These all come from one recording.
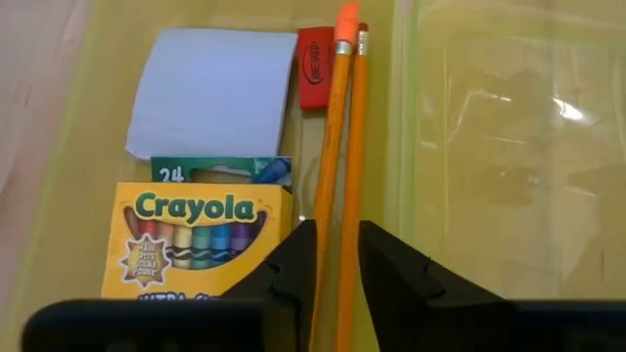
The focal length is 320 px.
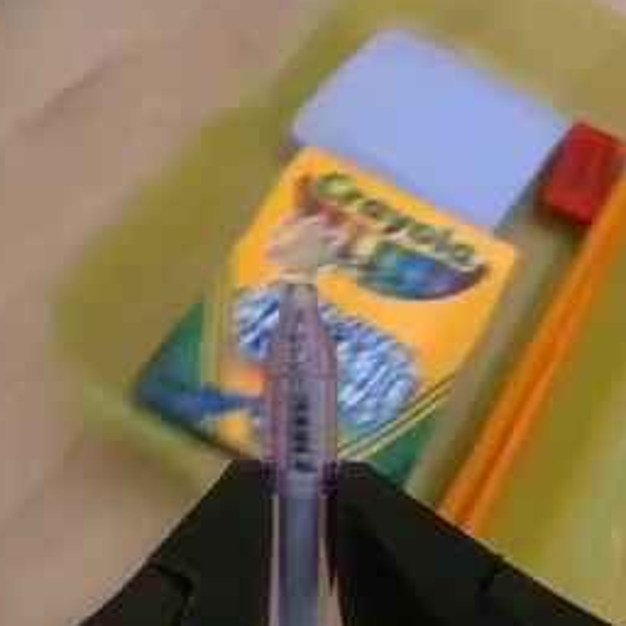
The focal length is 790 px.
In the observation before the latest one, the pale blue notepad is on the left.
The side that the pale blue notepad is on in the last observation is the right.
